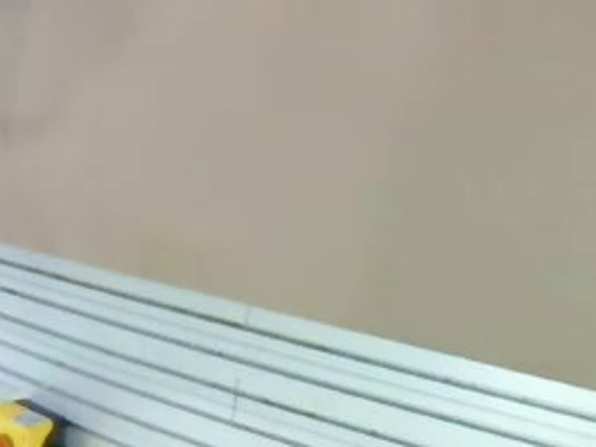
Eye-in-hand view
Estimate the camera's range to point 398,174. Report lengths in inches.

20.1

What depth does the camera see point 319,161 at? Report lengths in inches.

21.3

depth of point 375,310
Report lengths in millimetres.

518

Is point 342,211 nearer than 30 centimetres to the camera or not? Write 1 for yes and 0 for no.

0

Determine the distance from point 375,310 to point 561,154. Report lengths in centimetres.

15.2

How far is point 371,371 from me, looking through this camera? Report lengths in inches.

26.2

